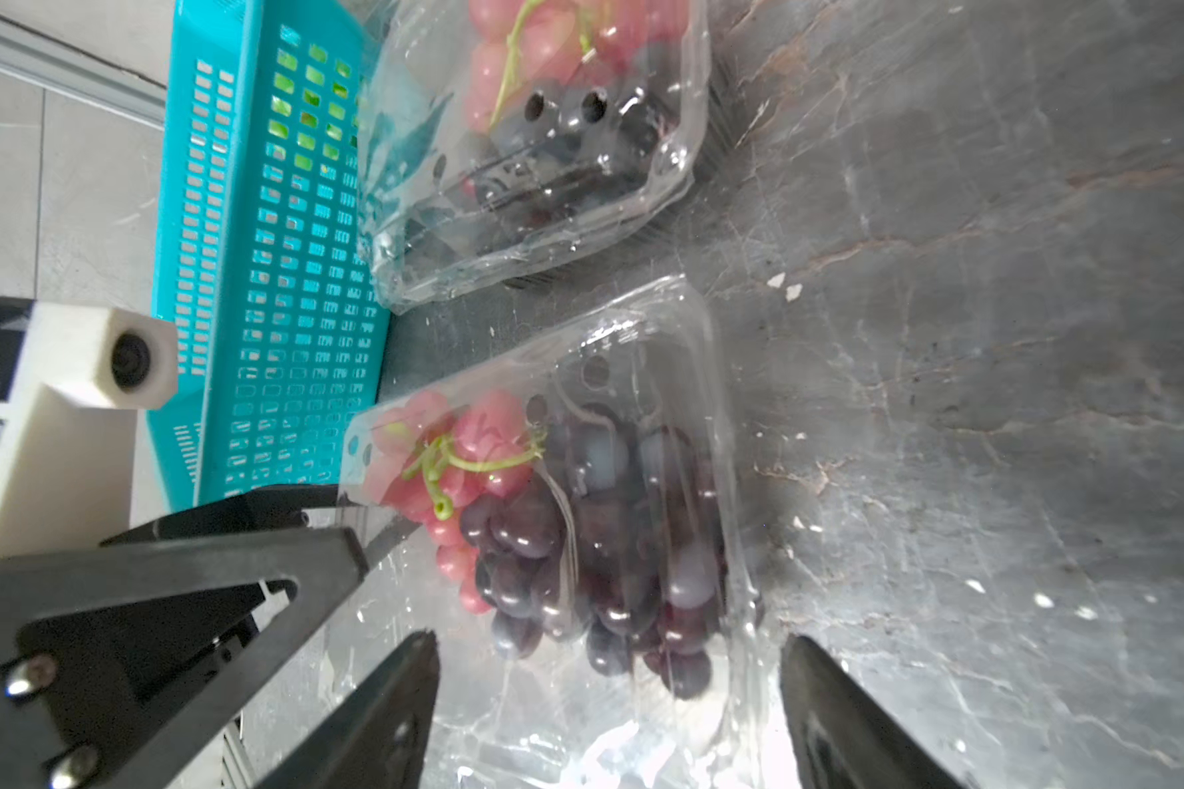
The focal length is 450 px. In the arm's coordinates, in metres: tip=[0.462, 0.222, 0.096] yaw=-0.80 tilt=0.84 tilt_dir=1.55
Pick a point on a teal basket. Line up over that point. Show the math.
Teal basket: at (263, 289)
Going straight down, the gripper lands at: (760, 570)
Gap right in the image ≈ -0.245 m
Gap up in the image ≈ 0.121 m
Image right, in the arm's axes = (cos(yaw), sin(yaw)) = (cos(-0.80), sin(-0.80)) = (0.697, -0.717)
Image up, in the arm's axes = (-sin(yaw), cos(yaw)) = (0.717, 0.697)
Move = gap right × image right + gap up × image up = -0.245 × (0.697, -0.717) + 0.121 × (0.717, 0.697) = (-0.084, 0.260) m
Target = tip + move = (0.462, 0.222) + (-0.084, 0.260) = (0.378, 0.482) m
Distance to move = √((-0.084)² + 0.260²) = 0.273 m
Lined up before the move (within 0.02 m)? 0.273 ≥ 0.02, so no
